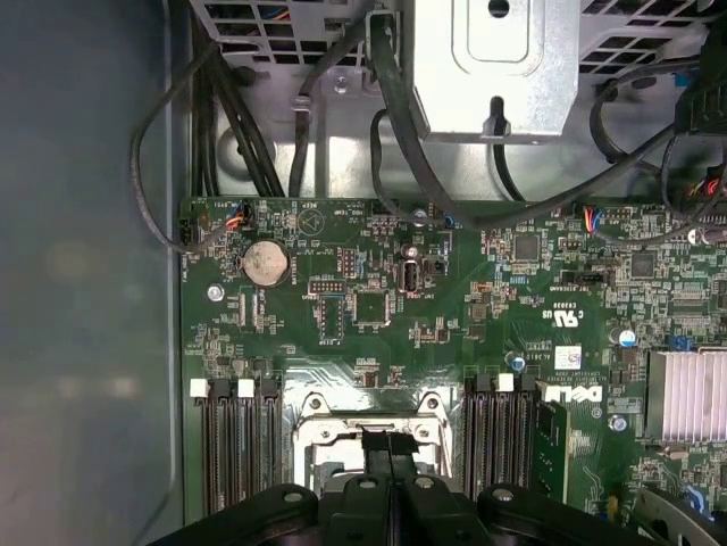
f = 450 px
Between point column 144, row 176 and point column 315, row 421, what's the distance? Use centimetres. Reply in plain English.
Straight-line distance, point column 144, row 176 to point column 315, row 421: 12.9 cm.
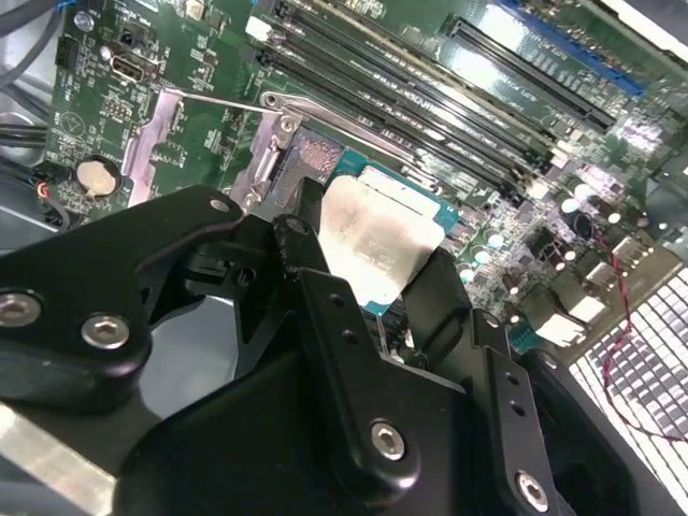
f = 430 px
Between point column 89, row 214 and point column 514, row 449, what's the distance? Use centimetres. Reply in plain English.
Straight-line distance, point column 89, row 214 to point column 514, row 449: 25.0 cm.
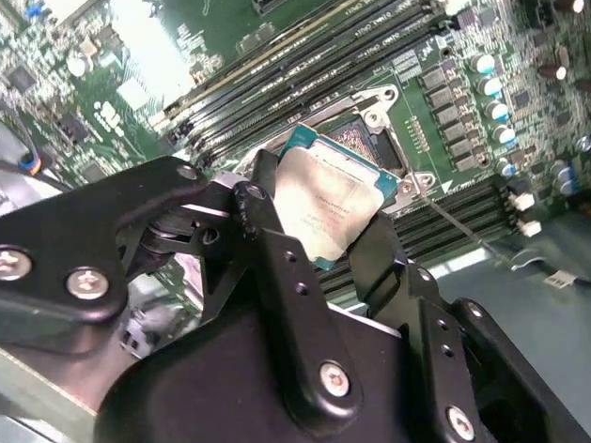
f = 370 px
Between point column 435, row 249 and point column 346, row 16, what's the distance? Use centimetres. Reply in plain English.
Straight-line distance, point column 435, row 249 to point column 346, row 16: 14.9 cm.
